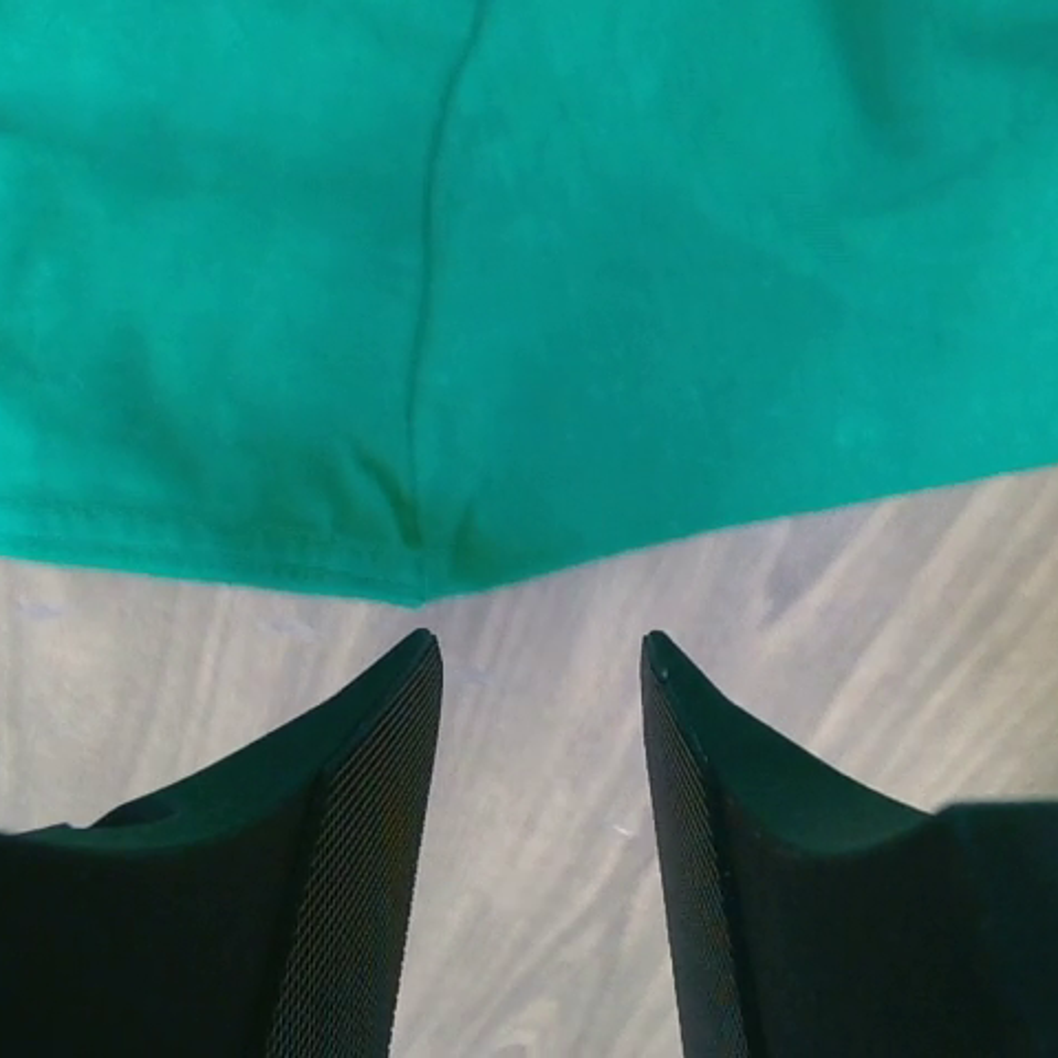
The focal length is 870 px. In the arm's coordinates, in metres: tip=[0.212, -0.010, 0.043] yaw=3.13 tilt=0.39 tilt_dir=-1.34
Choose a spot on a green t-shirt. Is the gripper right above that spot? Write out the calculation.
Green t-shirt: at (386, 298)
Where the gripper would land: (560, 539)
Error right in the image ≈ -0.031 m
Error up in the image ≈ 0.050 m
Image right, in the arm's axes = (cos(yaw), sin(yaw)) = (cos(3.13), sin(3.13)) = (-1.000, 0.012)
Image up, in the arm's axes = (-sin(yaw), cos(yaw)) = (-0.012, -1.000)
Move = error right · image right + error up · image up = -0.031 · (-1.000, 0.012) + 0.050 · (-0.012, -1.000) = (0.030, -0.050) m
Target = tip + move = (0.212, -0.010) + (0.030, -0.050) = (0.242, -0.060) m
Length of the move = √(0.030² + (-0.050)²) = 0.058 m
Lined up (within 0.02 m)? 0.058 ≥ 0.02, so no
